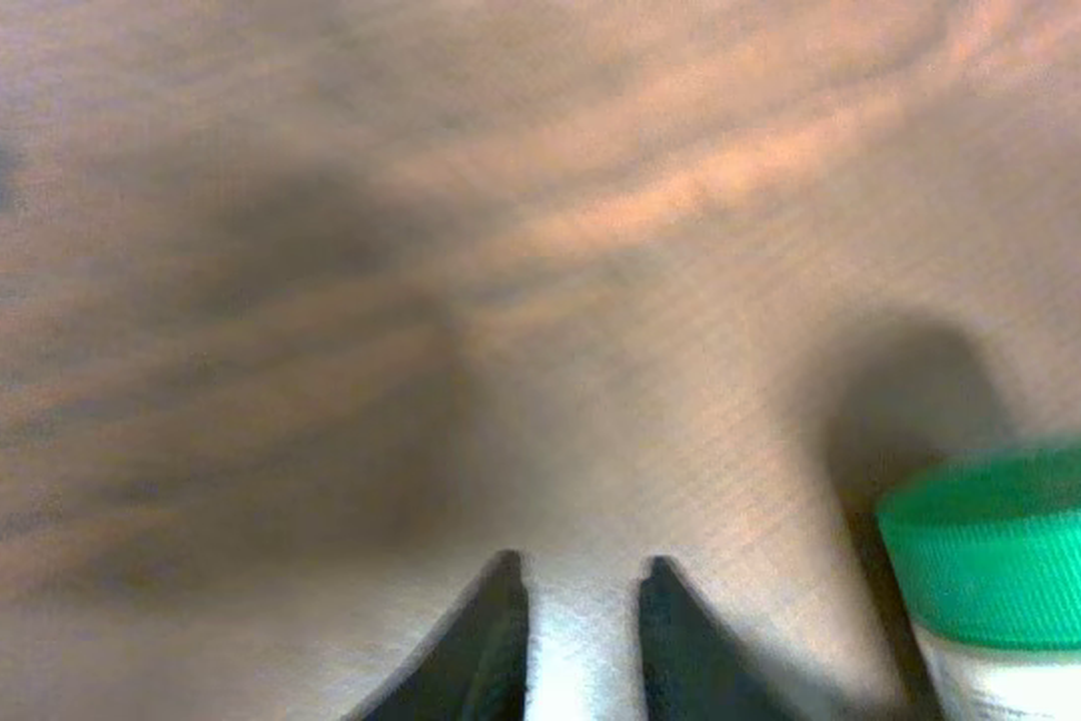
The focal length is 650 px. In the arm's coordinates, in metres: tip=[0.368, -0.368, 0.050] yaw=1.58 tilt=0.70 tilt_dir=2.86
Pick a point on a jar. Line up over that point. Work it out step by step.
Jar: at (1047, 537)
Spot straight below the gripper: (519, 560)
Error right in the image ≈ 0.085 m
Error up in the image ≈ 0.007 m
Image right, in the arm's axes = (cos(yaw), sin(yaw)) = (cos(1.58), sin(1.58)) = (-0.009, 1.000)
Image up, in the arm's axes = (-sin(yaw), cos(yaw)) = (-1.000, -0.009)
Move = error right × image right + error up × image up = 0.085 × (-0.009, 1.000) + 0.007 × (-1.000, -0.009) = (-0.008, 0.085) m
Goal = tip + move = (0.368, -0.368) + (-0.008, 0.085) = (0.360, -0.283) m
Length of the move = √((-0.008)² + 0.085²) = 0.085 m
Lined up before the move (within 0.02 m)? 0.085 ≥ 0.02, so no
